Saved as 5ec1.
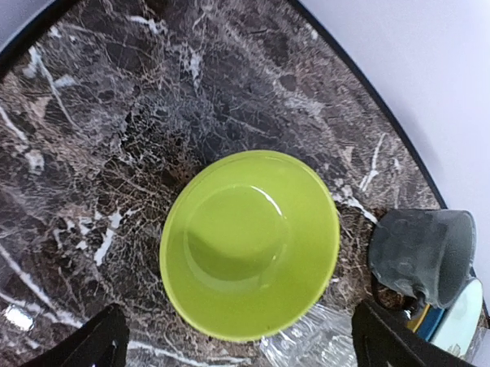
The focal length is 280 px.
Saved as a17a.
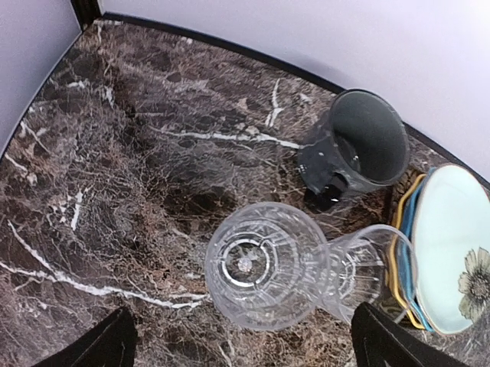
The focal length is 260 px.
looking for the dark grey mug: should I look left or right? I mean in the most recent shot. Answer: Right
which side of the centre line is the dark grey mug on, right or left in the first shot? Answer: Right
